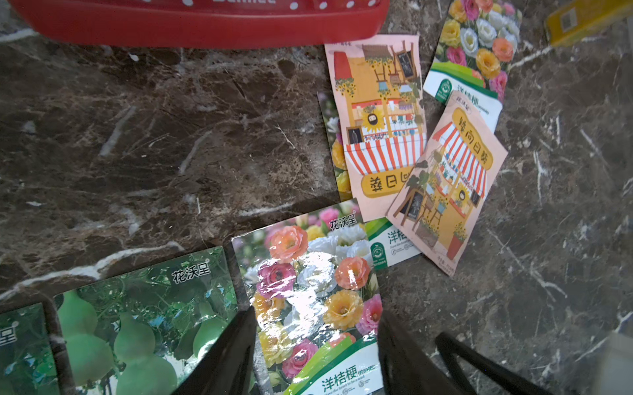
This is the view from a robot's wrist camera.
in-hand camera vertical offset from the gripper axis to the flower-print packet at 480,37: Up: 131 mm
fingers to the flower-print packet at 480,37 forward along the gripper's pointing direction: 278 mm
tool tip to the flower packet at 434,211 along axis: 146 mm
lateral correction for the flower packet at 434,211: Right
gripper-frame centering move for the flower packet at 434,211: Right: 131 mm; down: 34 mm
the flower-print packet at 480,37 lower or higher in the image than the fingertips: Higher
